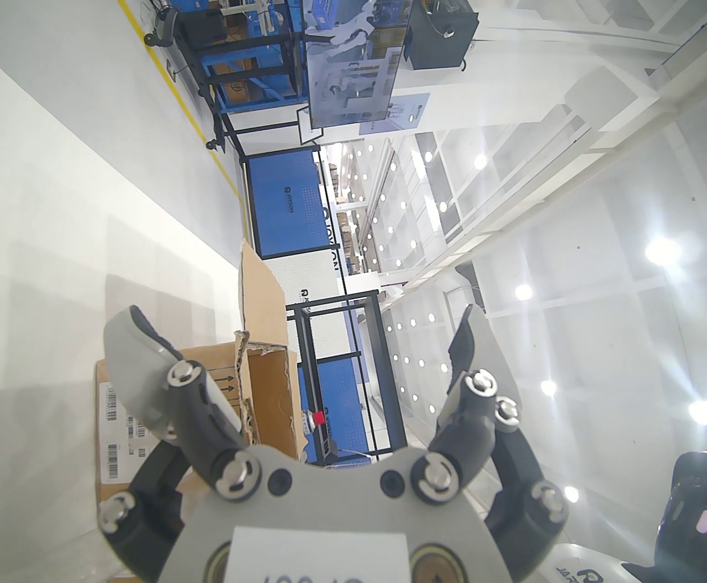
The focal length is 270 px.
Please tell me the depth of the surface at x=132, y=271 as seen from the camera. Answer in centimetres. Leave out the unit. 34.7
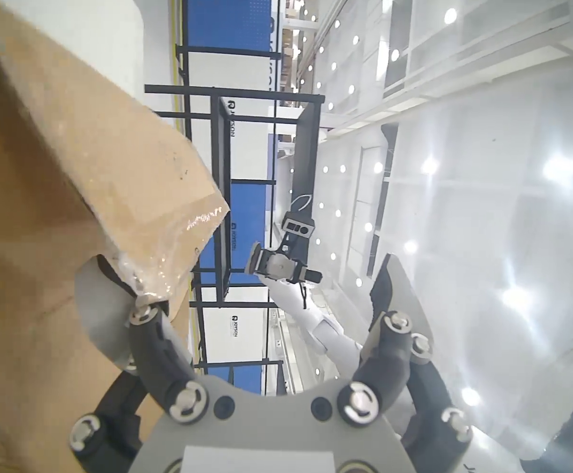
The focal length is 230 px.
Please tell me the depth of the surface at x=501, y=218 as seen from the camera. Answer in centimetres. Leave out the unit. 250.3
